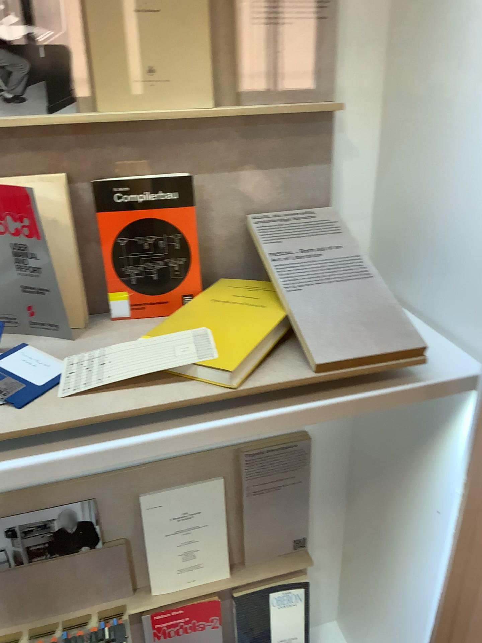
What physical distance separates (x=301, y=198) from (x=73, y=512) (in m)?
0.72

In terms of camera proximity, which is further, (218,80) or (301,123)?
(301,123)

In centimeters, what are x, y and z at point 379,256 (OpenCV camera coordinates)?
(24, -10, 94)

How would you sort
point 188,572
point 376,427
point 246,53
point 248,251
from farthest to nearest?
point 188,572
point 376,427
point 248,251
point 246,53

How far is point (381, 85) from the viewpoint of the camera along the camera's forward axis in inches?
33.3

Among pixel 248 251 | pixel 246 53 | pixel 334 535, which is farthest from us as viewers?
pixel 334 535

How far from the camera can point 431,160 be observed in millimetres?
765

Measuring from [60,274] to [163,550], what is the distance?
2.16 ft

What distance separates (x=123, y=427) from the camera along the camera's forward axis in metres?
0.62

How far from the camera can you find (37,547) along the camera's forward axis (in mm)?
1023

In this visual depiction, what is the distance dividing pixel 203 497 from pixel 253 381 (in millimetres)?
546

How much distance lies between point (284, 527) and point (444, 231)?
0.75 meters

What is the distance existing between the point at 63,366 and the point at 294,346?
287 millimetres

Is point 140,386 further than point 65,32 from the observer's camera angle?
No

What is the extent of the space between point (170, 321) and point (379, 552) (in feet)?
2.34

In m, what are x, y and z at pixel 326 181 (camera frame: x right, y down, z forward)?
(0.14, -0.22, 0.88)

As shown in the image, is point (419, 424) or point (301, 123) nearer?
point (301, 123)

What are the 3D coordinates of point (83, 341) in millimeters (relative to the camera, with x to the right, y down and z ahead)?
(-221, 38, 752)

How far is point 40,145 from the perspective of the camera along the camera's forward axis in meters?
0.73

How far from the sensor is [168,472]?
3.48 ft

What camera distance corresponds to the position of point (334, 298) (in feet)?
2.35

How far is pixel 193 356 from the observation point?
2.07 ft

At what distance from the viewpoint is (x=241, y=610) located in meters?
1.19
